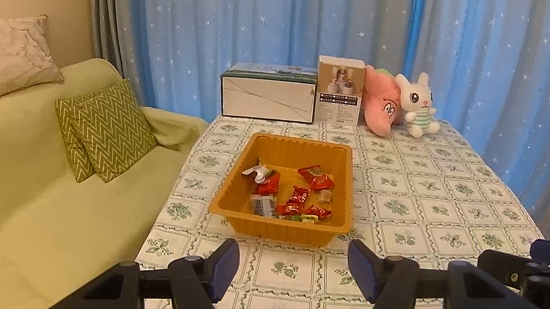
Because of the white bunny plush located at (415, 94), which side of the frame is the safe lane, left or right? Format: JSON
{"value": "left"}

For someone being photographed and looking back at this camera, is the white bunny plush located at (415, 94) on their right or left? Format: JSON
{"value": "left"}

